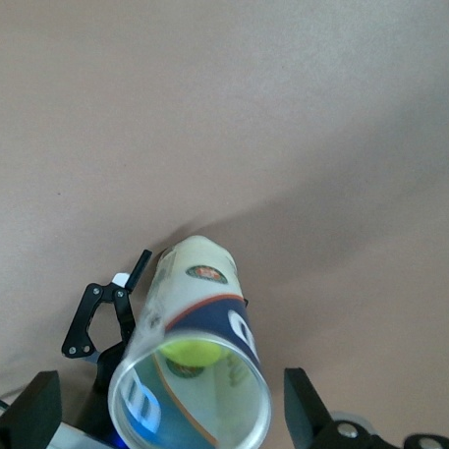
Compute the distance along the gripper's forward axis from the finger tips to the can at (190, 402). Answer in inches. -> For the fingertips to be even with the can, the arm must advance 2.0 in.
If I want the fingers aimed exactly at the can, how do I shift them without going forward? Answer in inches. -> To center the can on the tool axis, the gripper moves 0.3 in to the right and 1.7 in down.
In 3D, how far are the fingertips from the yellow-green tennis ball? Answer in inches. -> The gap from the gripper tips to the yellow-green tennis ball is around 2.9 in.
